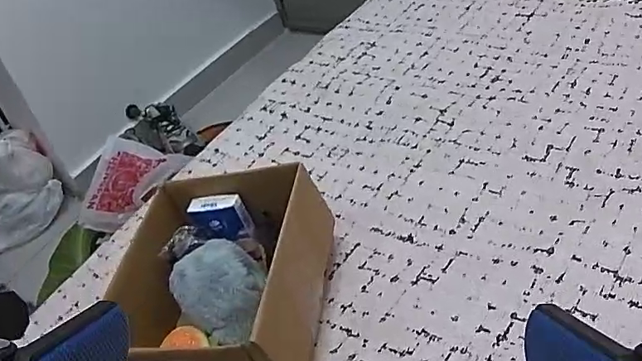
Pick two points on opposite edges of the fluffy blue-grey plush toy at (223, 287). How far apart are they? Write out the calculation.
True size: about 7.6 cm
Edge pixels: (192, 324), (251, 257)
Apparent size = sqrt((251 - 192)^2 + (324 - 257)^2) = 89 px
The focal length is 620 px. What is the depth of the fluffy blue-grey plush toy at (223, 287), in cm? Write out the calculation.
Distance = focal length * true size / apparent size = 620 * 7.6 / 89 = 52.9 cm
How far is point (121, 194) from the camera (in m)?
1.435
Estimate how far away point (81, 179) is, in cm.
162.9
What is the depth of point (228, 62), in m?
1.956
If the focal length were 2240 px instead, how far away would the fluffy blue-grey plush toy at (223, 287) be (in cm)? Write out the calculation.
Distance = focal length * true size / apparent size = 2240 * 7.6 / 89 = 191.3 cm
